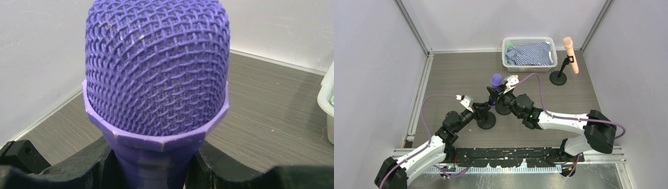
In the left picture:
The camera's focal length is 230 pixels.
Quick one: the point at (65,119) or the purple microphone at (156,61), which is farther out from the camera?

The point at (65,119) is further away.

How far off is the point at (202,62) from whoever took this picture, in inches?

Roughly 2.6 inches.

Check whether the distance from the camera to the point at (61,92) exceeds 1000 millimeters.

No

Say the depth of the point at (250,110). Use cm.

It's roughly 46.8 centimeters from the lens.

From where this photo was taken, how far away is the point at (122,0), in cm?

Roughly 6.9 centimeters.

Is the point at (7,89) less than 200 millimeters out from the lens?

No

